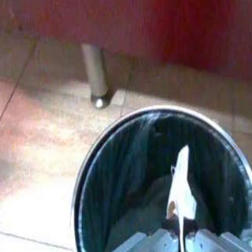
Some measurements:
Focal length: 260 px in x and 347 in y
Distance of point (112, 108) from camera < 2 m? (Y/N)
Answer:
Y
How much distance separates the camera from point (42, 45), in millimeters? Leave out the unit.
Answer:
870
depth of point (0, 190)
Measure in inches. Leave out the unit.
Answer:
25.9
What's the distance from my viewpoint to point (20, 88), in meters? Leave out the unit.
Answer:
0.797
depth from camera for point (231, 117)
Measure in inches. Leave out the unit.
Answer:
27.9
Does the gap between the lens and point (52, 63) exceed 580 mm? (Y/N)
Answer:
Y
